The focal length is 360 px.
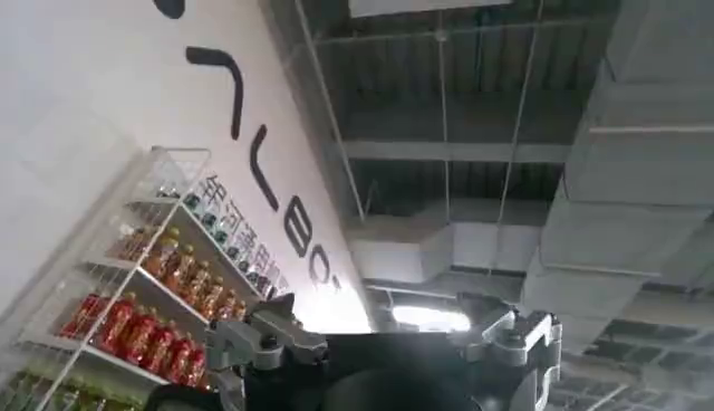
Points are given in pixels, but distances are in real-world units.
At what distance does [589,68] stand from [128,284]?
100.0 centimetres

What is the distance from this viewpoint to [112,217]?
33.8 cm

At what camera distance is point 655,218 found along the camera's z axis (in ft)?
2.25

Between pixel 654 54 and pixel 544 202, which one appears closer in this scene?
pixel 654 54

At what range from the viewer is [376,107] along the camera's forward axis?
0.98 m

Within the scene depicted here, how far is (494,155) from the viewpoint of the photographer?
2.760 feet

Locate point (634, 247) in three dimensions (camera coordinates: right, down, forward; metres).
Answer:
(0.621, 0.093, 0.771)

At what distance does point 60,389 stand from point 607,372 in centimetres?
199.1

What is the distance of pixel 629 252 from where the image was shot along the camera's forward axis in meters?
0.79

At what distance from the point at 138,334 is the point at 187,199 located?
12.2 centimetres

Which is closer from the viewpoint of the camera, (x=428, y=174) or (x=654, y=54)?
(x=654, y=54)

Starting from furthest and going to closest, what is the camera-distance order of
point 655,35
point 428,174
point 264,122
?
point 428,174, point 264,122, point 655,35

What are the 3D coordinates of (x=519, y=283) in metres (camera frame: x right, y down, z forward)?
(0.612, 0.279, 1.271)

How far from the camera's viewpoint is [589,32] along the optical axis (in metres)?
0.78

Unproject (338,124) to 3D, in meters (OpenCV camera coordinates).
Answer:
(-0.019, -0.198, 0.902)

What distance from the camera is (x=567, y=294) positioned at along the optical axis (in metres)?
1.02

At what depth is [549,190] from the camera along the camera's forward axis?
1095mm

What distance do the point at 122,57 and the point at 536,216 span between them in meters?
1.04

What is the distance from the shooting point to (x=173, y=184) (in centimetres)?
37.8

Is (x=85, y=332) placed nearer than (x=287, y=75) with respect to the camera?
Yes

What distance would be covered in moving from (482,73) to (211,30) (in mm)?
684

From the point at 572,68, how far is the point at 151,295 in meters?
0.97

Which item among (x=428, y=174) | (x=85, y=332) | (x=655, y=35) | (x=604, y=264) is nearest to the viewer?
(x=85, y=332)
